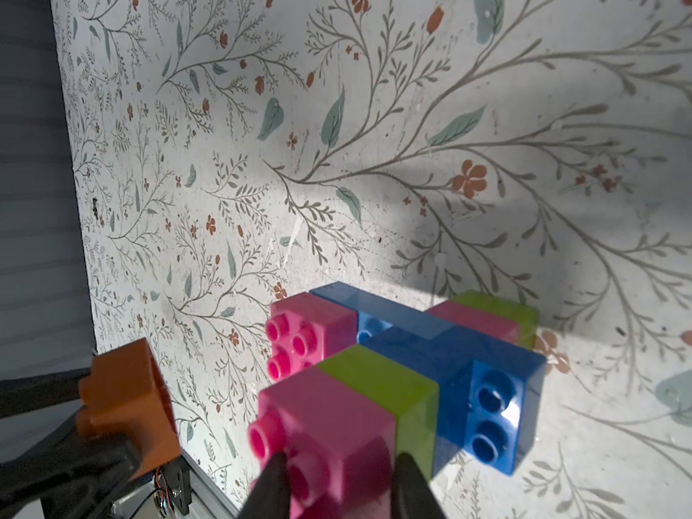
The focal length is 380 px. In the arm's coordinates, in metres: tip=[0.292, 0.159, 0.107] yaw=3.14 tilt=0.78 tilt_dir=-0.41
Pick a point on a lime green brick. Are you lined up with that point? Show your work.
Lime green brick: at (505, 308)
Going straight down, the gripper lands at: (349, 473)
Gap right in the image ≈ 0.002 m
Gap up in the image ≈ 0.017 m
Image right, in the arm's axes = (cos(yaw), sin(yaw)) = (cos(3.14), sin(3.14)) = (-1.000, 0.002)
Image up, in the arm's axes = (-sin(yaw), cos(yaw)) = (-0.002, -1.000)
Move = gap right × image right + gap up × image up = 0.002 × (-1.000, 0.002) + 0.017 × (-0.002, -1.000) = (-0.002, -0.017) m
Goal = tip + move = (0.292, 0.159) + (-0.002, -0.017) = (0.290, 0.142) m
Distance to move = √((-0.002)² + (-0.017)²) = 0.017 m
Lined up (within 0.02 m)? 0.017 < 0.02, so yes
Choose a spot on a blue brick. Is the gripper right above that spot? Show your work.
Blue brick: at (383, 313)
Going straight down, the gripper lands at: (349, 473)
Gap right in the image ≈ -0.029 m (measured parallel to the ground, though from here the point appears right of the landing spot)
Gap up in the image ≈ 0.019 m
Image right, in the arm's axes = (cos(yaw), sin(yaw)) = (cos(3.14), sin(3.14)) = (-1.000, 0.002)
Image up, in the arm's axes = (-sin(yaw), cos(yaw)) = (-0.002, -1.000)
Move = gap right × image right + gap up × image up = -0.029 × (-1.000, 0.002) + 0.019 × (-0.002, -1.000) = (0.029, -0.019) m
Goal = tip + move = (0.292, 0.159) + (0.029, -0.019) = (0.321, 0.140) m
Distance to move = √(0.029² + (-0.019)²) = 0.035 m
Lined up (within 0.02 m)? 0.035 ≥ 0.02, so no
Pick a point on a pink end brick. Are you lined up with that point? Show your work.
Pink end brick: at (311, 327)
Going straight down, the gripper lands at: (349, 473)
Gap right in the image ≈ -0.046 m
Gap up in the image ≈ 0.016 m
Image right, in the arm's axes = (cos(yaw), sin(yaw)) = (cos(3.14), sin(3.14)) = (-1.000, 0.002)
Image up, in the arm's axes = (-sin(yaw), cos(yaw)) = (-0.002, -1.000)
Move = gap right × image right + gap up × image up = -0.046 × (-1.000, 0.002) + 0.016 × (-0.002, -1.000) = (0.046, -0.016) m
Goal = tip + move = (0.292, 0.159) + (0.046, -0.016) = (0.338, 0.143) m
Distance to move = √(0.046² + (-0.016)²) = 0.049 m
Lined up (within 0.02 m)? 0.049 ≥ 0.02, so no
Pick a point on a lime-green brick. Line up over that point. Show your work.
Lime-green brick: at (371, 374)
Going straight down, the gripper lands at: (349, 473)
Gap right in the image ≈ -0.007 m (measured parallel to the ground, though from here the point appears right of the landing spot)
Gap up in the image ≈ 0.016 m
Image right, in the arm's axes = (cos(yaw), sin(yaw)) = (cos(3.14), sin(3.14)) = (-1.000, 0.002)
Image up, in the arm's axes = (-sin(yaw), cos(yaw)) = (-0.002, -1.000)
Move = gap right × image right + gap up × image up = -0.007 × (-1.000, 0.002) + 0.016 × (-0.002, -1.000) = (0.007, -0.016) m
Goal = tip + move = (0.292, 0.159) + (0.007, -0.016) = (0.299, 0.143) m
Distance to move = √(0.007² + (-0.016)²) = 0.017 m
Lined up before moving (within 0.02 m)? 0.017 < 0.02, so yes
